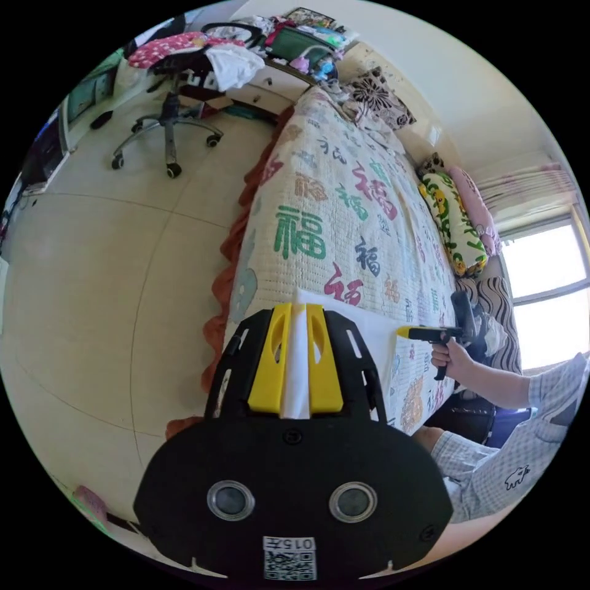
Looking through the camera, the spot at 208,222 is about 0.788 m away.
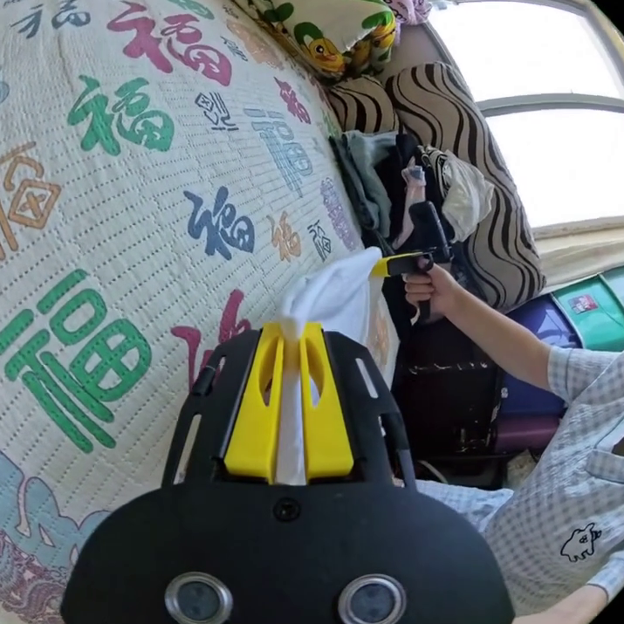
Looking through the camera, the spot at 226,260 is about 0.259 m away.
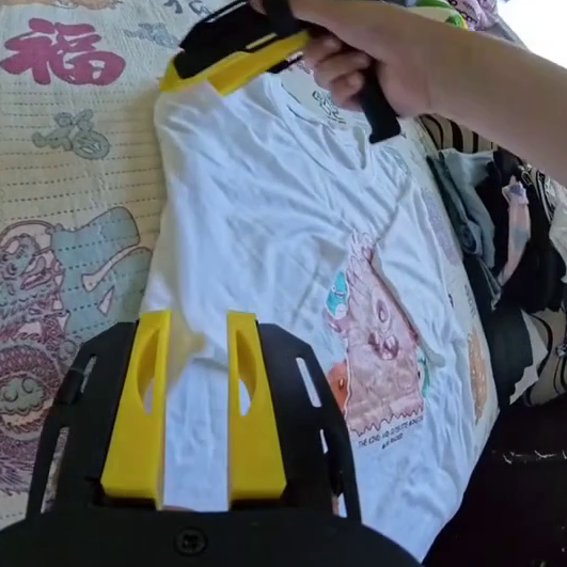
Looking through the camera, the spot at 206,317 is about 0.234 m away.
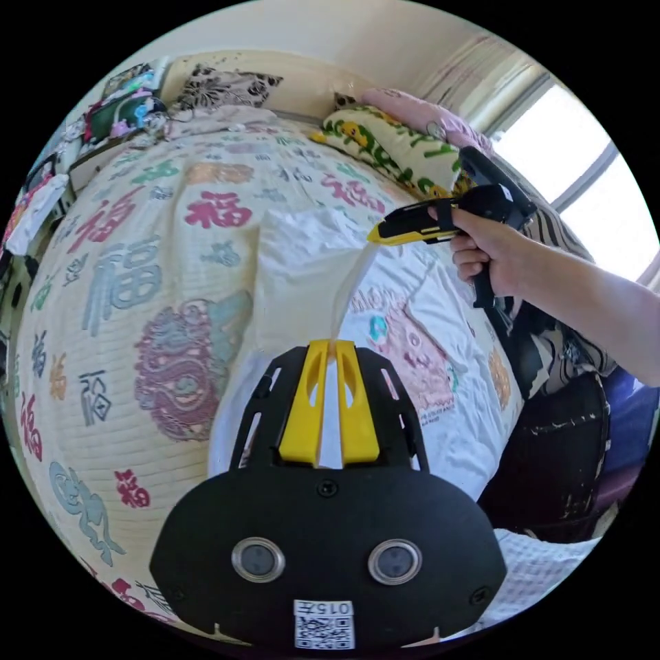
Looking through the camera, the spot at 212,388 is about 0.209 m away.
